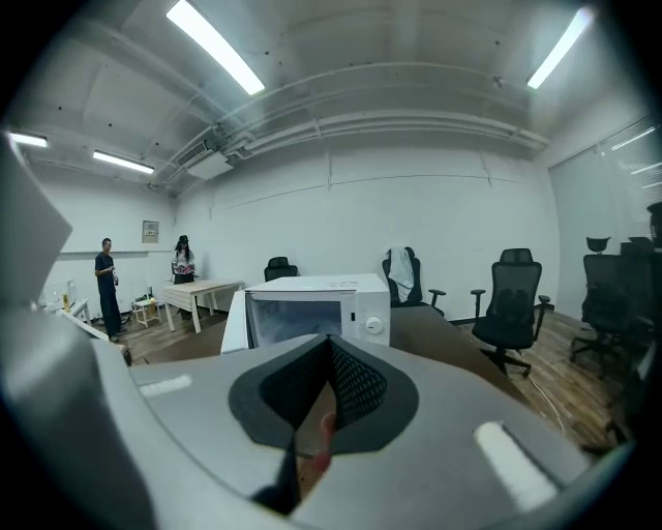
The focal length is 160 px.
**Question:** Does the point at 381,129 lie farther from the camera than the point at 220,244? Yes or no?
**Answer:** no

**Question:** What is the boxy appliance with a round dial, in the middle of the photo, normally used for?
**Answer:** Heating food

**Question:** From the camera, how far is the point at 300,239, in m?
**Answer:** 2.3 m

**Question:** Along the viewing direction, how far away is the microwave located at 320,312, in m?
**Answer:** 0.7 m

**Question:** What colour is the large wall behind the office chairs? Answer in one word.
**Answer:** White

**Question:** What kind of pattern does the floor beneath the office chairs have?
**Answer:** Wood-plank pattern

